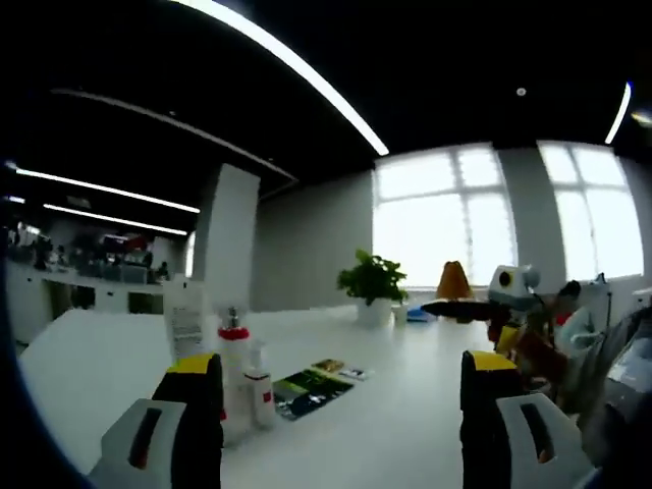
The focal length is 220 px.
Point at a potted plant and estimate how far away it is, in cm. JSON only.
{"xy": [372, 280], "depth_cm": 102.4}
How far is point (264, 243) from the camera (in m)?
3.762
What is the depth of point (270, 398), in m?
0.212
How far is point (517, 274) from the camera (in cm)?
24.6
